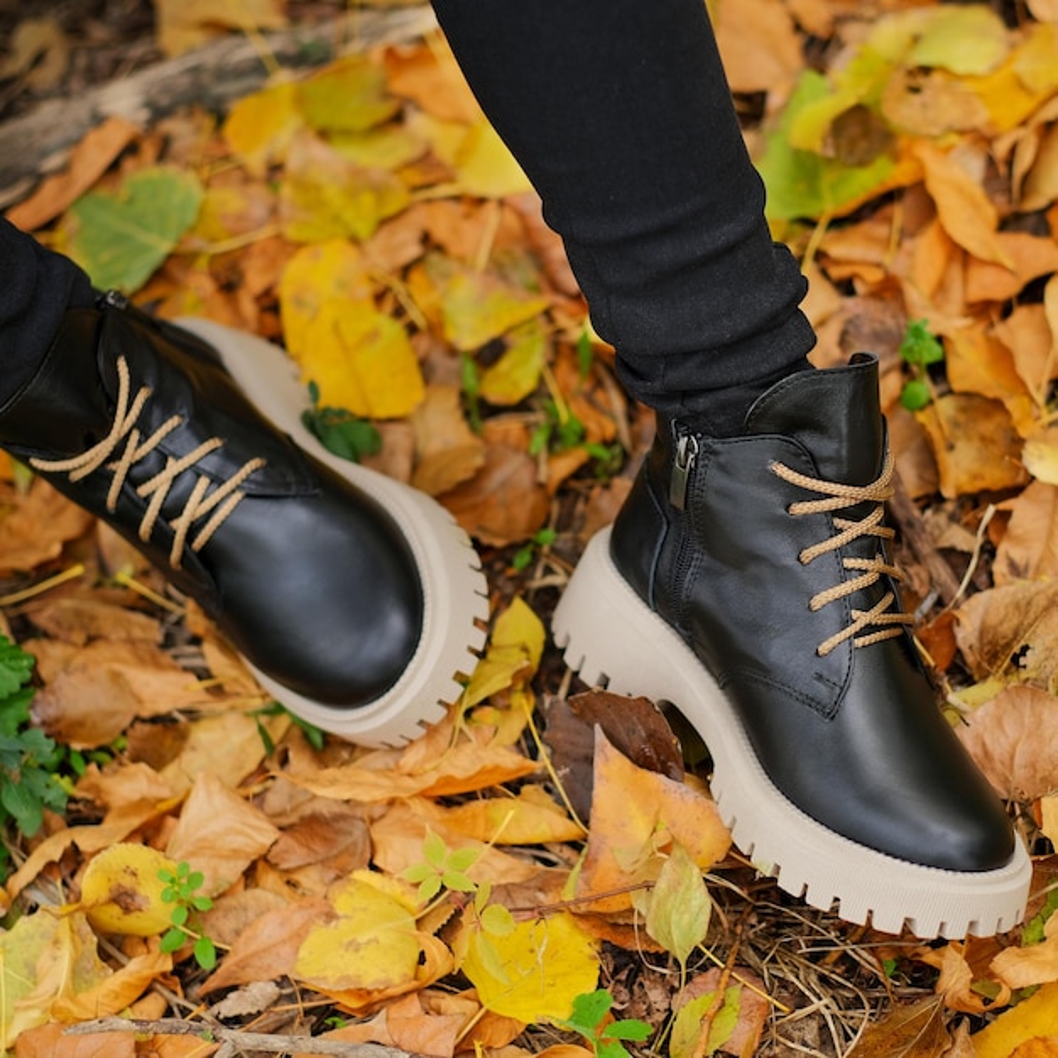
<question>Estimate how far from the lens the green plant sprout located at (x=186, y=913) is.</question>
<answer>Approximately 0.864 m.</answer>
<question>Roughly how long would you say the black leather boot located at (x=798, y=659) is?</question>
<answer>0.264 m.</answer>
<question>How wide must the gripper open to fit around the black leather boot located at (x=798, y=659)?</question>
<answer>The black leather boot located at (x=798, y=659): about 0.111 m.</answer>
<question>What is the maximum extent of the brown dry leaf located at (x=426, y=781)?</question>
<answer>0.125 m end to end.</answer>
<question>Determine the physical width of the yellow leaf located at (x=641, y=827).</question>
<answer>I'd estimate 0.071 m.</answer>
<question>What's the real length of the white chunky sole located at (x=746, y=786), longest dimension?</question>
<answer>It measures roughly 0.256 m.</answer>
